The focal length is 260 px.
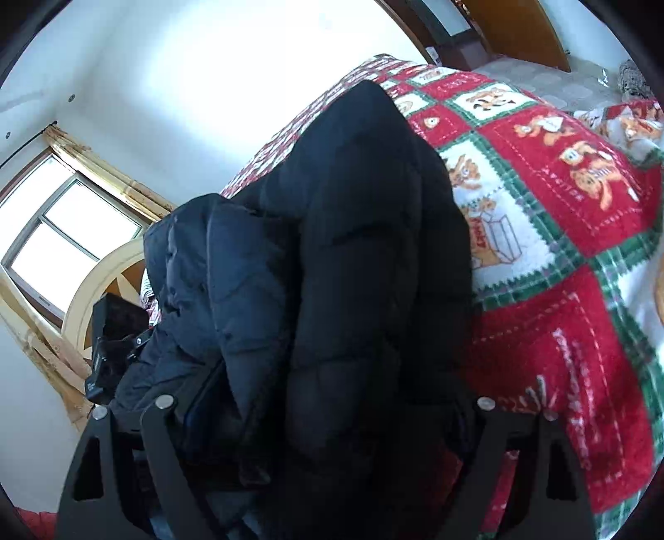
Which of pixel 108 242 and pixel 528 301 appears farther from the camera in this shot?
pixel 108 242

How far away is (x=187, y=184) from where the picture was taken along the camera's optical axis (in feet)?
6.898

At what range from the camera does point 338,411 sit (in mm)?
66

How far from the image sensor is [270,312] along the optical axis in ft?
0.280

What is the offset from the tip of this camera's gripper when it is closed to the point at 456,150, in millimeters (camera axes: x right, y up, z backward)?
(102, 142, -33)

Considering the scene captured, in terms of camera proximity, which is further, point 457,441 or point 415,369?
point 415,369

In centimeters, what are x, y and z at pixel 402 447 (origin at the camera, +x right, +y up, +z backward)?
(2.4, -5.1, -6.6)

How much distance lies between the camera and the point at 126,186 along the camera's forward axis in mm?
1518

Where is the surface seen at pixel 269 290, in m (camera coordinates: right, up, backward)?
(-0.019, -0.003, -0.086)

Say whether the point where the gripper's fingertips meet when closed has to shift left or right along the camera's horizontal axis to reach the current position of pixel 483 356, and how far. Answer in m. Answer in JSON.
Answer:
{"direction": "right", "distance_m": 0.066}

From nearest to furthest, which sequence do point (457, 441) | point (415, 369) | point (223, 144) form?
point (457, 441)
point (415, 369)
point (223, 144)

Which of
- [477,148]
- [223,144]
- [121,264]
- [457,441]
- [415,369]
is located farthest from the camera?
[223,144]

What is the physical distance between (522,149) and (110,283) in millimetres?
1991

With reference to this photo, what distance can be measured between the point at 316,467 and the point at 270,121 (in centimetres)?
220.4

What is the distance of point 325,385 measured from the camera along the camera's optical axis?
69mm

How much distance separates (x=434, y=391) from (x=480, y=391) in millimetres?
30

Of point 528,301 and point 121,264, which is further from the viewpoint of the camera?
point 121,264

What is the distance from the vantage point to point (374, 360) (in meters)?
0.070

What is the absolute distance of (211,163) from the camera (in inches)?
77.58

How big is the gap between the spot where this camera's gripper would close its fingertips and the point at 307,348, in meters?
0.058

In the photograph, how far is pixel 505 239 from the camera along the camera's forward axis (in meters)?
0.106

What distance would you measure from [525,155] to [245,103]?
215.0 cm

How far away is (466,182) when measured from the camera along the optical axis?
141mm

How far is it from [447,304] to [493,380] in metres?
0.039

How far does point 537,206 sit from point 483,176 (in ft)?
0.154

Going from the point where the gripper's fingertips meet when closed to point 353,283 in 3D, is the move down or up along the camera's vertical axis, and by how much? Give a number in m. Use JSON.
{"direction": "up", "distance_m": 0.037}

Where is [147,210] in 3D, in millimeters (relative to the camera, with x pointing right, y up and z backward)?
(-1464, 598, -1660)
